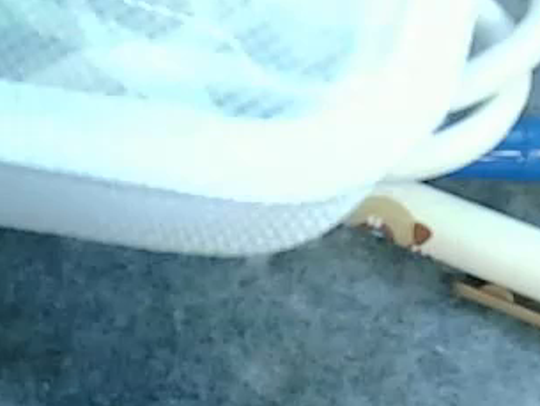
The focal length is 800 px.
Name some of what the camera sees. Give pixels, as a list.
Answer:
- pouch (133, 194)

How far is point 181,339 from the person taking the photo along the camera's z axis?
0.133m

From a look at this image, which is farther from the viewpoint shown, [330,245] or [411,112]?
[330,245]

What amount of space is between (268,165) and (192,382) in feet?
0.191

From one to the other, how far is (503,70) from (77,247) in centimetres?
7.3

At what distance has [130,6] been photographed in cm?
12.9

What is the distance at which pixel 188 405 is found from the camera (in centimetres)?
13.1

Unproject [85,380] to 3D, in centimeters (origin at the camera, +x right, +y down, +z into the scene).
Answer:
(-3.1, 3.0, 13.1)

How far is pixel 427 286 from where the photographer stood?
136 mm

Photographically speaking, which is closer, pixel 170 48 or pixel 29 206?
pixel 29 206

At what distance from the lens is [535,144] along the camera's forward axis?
13.3 cm

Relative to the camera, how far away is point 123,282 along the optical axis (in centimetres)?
13.5

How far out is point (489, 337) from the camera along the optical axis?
135mm

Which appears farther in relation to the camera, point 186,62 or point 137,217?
point 186,62

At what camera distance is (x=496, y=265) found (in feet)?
0.423

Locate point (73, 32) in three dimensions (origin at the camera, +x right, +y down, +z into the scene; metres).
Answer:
(-0.031, -0.027, 0.128)

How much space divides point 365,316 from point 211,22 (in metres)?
0.054

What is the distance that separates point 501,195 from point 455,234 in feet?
0.059
